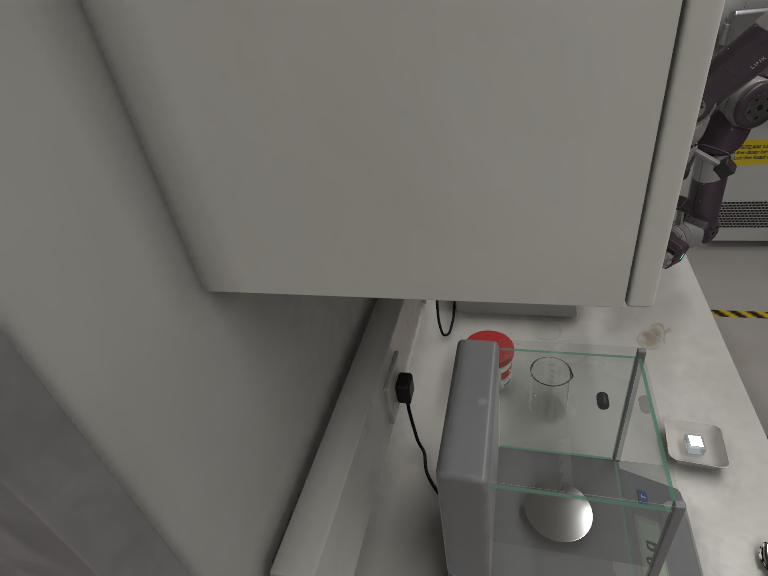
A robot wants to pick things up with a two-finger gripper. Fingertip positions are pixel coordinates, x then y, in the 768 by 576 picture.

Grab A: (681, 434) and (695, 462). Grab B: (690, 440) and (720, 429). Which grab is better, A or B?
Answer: A

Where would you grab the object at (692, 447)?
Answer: [[676, 446], [709, 450]]

